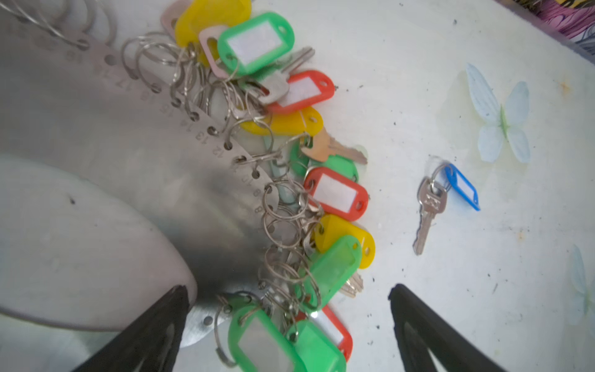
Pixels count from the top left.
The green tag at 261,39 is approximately 0.024 meters in width.
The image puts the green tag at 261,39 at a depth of 0.113 meters.
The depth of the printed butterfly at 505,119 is 0.204 meters.
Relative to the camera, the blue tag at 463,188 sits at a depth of 0.169 meters.
